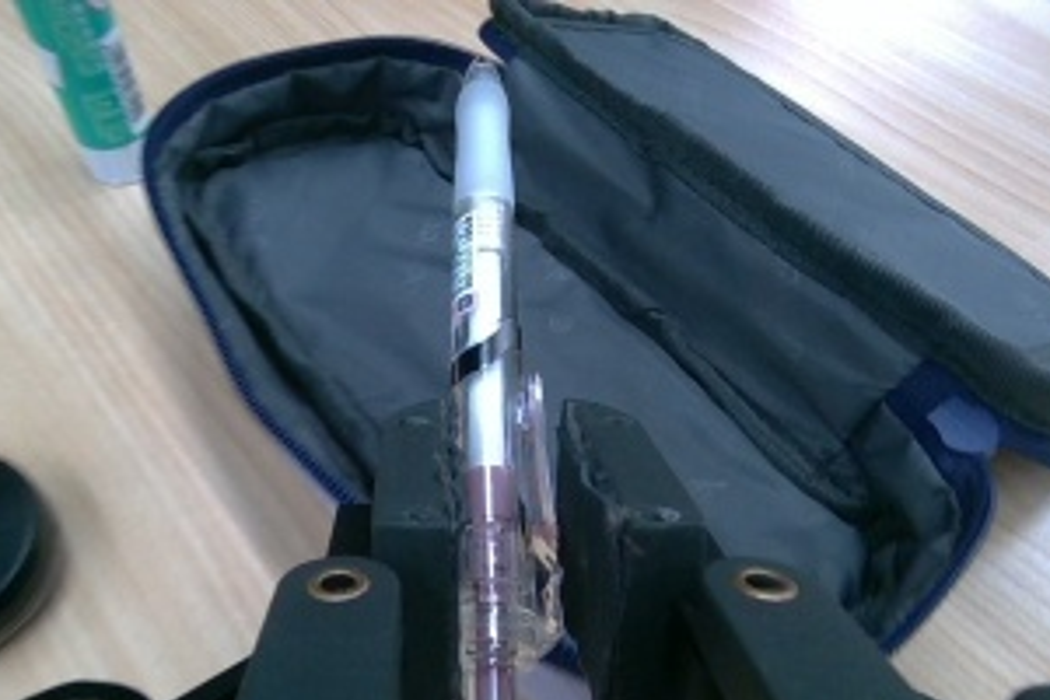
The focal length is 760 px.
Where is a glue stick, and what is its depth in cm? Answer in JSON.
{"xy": [92, 92], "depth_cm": 23.1}
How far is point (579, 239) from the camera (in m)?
0.227
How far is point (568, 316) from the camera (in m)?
0.216
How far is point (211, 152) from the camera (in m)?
0.223
